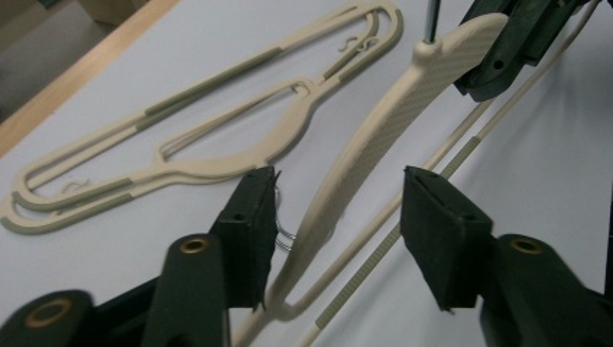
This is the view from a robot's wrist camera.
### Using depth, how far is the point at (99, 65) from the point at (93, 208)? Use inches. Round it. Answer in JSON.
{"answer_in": 10}

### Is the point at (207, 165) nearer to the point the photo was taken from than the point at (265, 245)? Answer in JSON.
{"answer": false}

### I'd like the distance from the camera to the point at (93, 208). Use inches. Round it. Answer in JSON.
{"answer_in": 10}

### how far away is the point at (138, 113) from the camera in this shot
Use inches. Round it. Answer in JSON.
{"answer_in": 12}

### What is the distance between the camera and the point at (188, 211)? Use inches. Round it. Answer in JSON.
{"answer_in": 10}

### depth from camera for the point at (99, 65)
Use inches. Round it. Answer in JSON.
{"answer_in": 16}

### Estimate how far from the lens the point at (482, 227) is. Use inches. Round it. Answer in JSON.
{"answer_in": 3}

